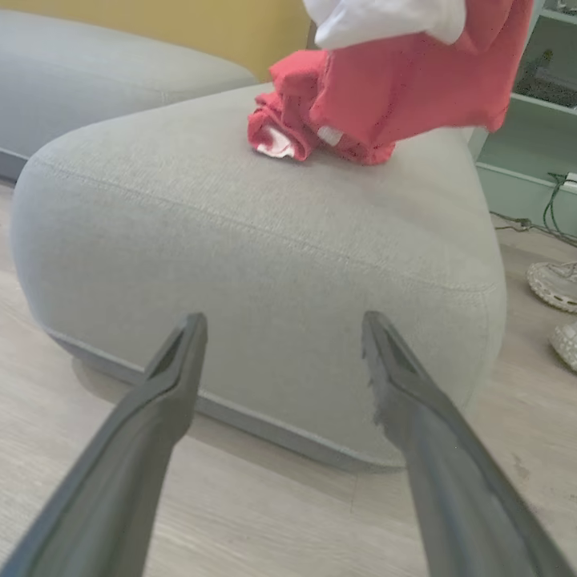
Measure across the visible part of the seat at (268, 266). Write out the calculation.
Real size ≈ 56.5 cm
Endpoints: (12, 204), (505, 324)
Size in pixels = sqrt((505 - 12)^2 + (324 - 204)^2) = 507 px
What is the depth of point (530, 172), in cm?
156.6
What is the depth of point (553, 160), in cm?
152.6
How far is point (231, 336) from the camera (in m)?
0.430
